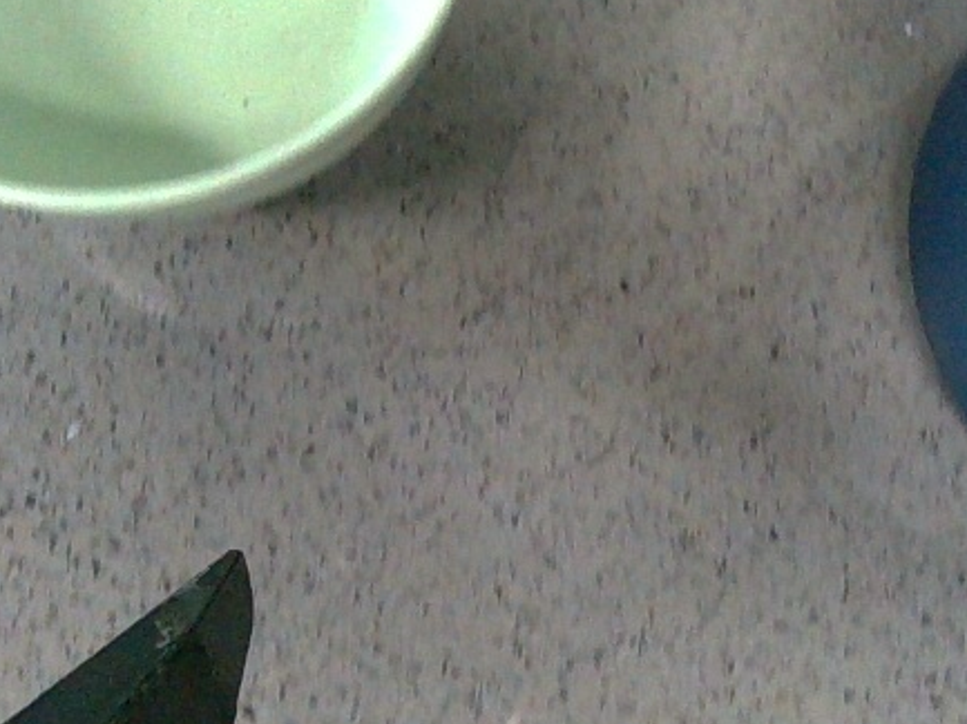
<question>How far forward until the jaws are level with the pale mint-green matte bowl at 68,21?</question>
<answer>14.8 centimeters.</answer>
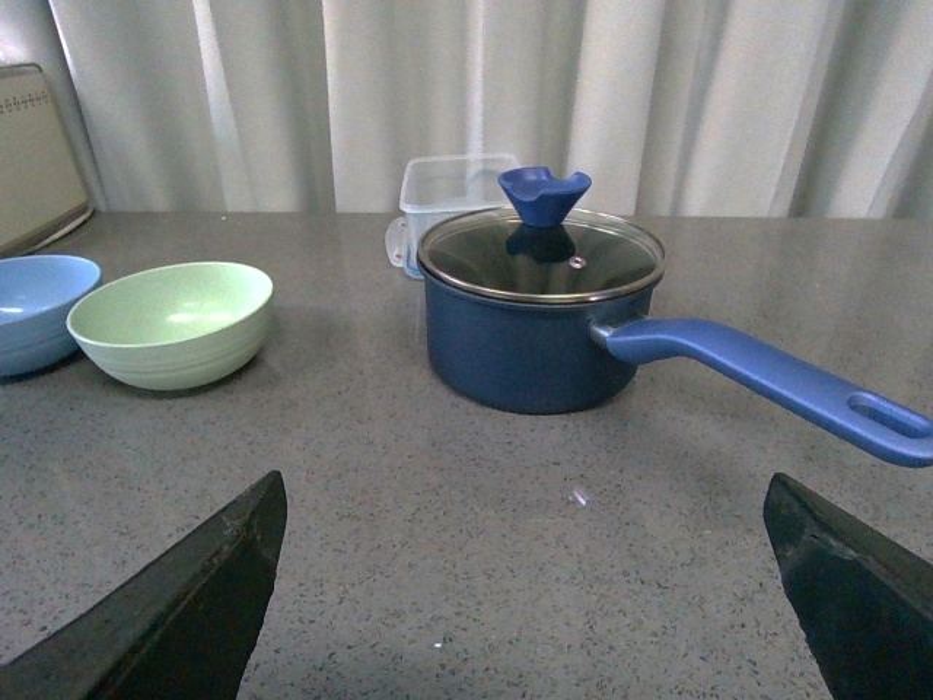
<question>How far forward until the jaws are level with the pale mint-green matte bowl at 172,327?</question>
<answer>33.8 centimeters.</answer>
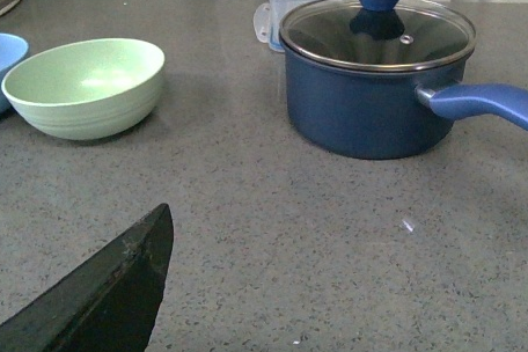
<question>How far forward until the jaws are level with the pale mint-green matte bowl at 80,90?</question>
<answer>33.8 centimeters.</answer>
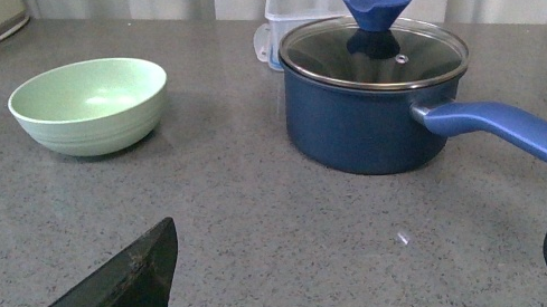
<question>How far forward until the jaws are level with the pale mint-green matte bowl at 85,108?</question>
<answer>33.5 centimeters.</answer>
